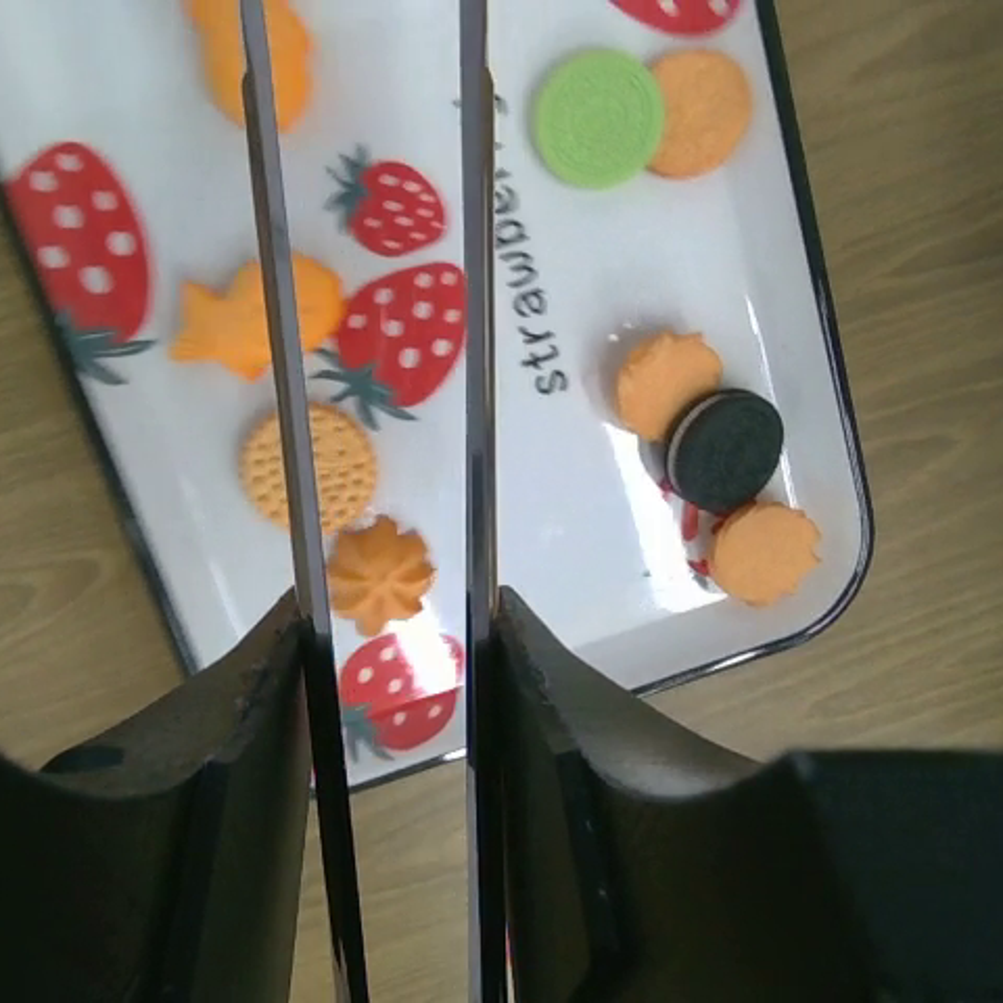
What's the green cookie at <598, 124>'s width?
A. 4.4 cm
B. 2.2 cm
A

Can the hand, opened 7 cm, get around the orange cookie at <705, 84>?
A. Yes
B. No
A

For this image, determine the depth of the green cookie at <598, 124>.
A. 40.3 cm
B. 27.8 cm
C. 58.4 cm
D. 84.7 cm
B

